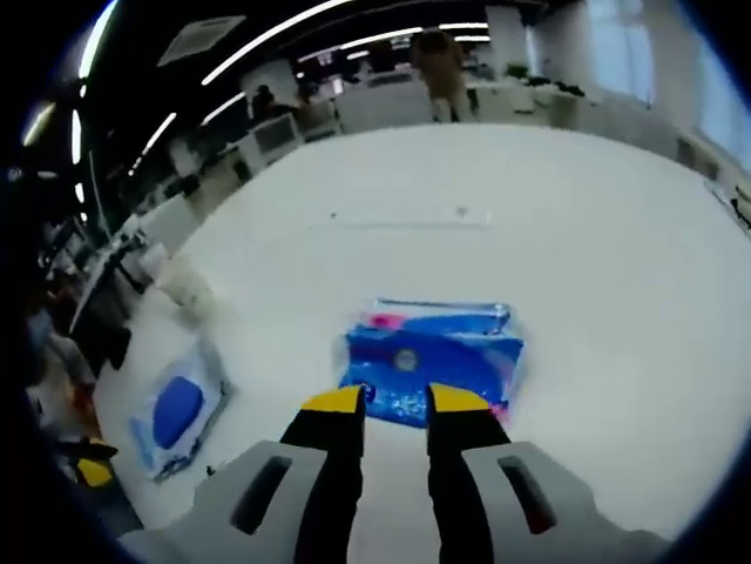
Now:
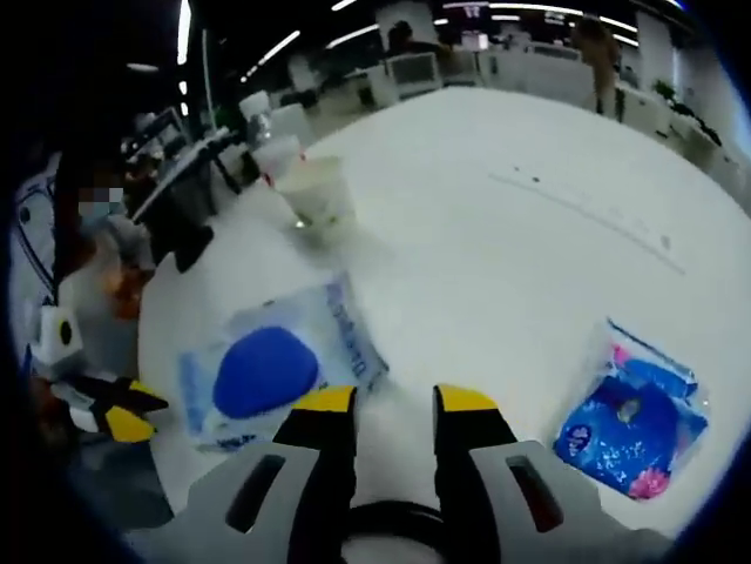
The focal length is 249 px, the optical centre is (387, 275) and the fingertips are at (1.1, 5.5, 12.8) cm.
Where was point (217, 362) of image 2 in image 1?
[151, 415]
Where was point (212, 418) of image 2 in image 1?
[157, 454]
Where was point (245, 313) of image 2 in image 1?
[159, 376]
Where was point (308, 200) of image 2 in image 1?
[174, 289]
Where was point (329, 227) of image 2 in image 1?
[193, 304]
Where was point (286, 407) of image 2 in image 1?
[191, 428]
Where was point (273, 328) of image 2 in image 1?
[177, 378]
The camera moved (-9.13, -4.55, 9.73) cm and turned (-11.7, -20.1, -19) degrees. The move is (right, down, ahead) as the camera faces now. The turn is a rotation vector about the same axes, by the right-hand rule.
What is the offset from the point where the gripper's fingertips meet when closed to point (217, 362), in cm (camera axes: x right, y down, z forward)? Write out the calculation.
Match in image 1: (151, 415)
Lens distortion: too large to triangulate
Estimated depth ≈ 18.7 cm
Right of the camera ≈ -16.2 cm
Down from the camera ≈ 8.3 cm
Offset = (right, down, depth) − fingertips = (-16.2, 8.3, 18.7) − (1.1, 5.5, 12.8) = (-17.3, 2.8, 5.9) cm
Would the fingertips close on that exact spot? no
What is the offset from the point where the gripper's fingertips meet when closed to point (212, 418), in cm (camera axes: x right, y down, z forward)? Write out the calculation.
Match in image 1: (157, 454)
Lens distortion: large, but it has little effect on this depth
With the camera's turn undone = (157, 454) rotated by (11.7, 20.1, 19) degrees = (269, 312)
Shift in y = 312 − 418 = -106 px
Pixels from centre = 312 − 275 = 37 px
Depth = (focal length × move down − pixels from centre × move ahead) ÷ shift = (249 × (-4.55) − 37 × 9.73) ÷ (-106) = (-1132.95 − 360.01) ÷ (-106) = -1492.96 ÷ (-106) = 14.1 cm
Right of the camera ≈ -14.3 cm
Down from the camera ≈ 11.8 cm
Offset = (right, down, depth) − fingertips = (-14.3, 11.8, 14.1) − (1.1, 5.5, 12.8) = (-15.4, 6.3, 1.3) cm
Would the fingertips close on that exact spot? no
